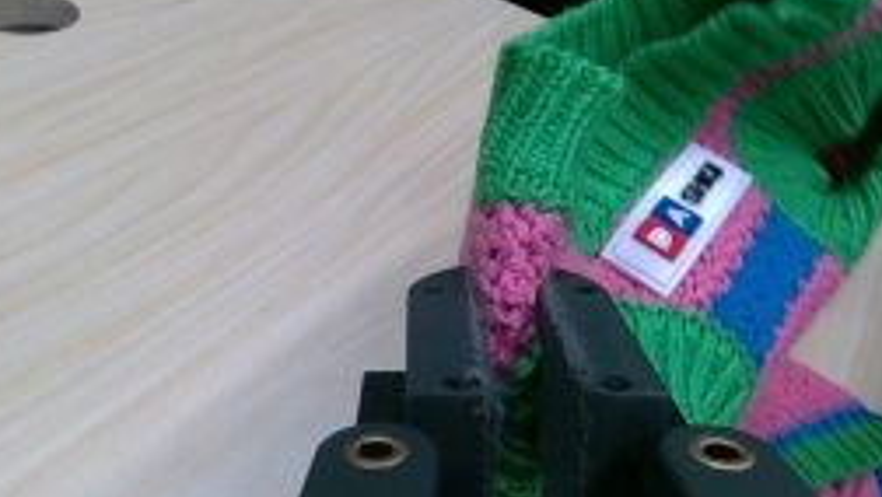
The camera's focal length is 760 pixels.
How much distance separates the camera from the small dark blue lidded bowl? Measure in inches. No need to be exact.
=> I'd need a view that shows the small dark blue lidded bowl, and this one doesn't.
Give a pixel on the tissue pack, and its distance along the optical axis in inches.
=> This image doesn't seem to have a tissue pack in it.
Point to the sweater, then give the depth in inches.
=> (x=722, y=215), 5 inches
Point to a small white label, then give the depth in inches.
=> (x=677, y=218), 5 inches
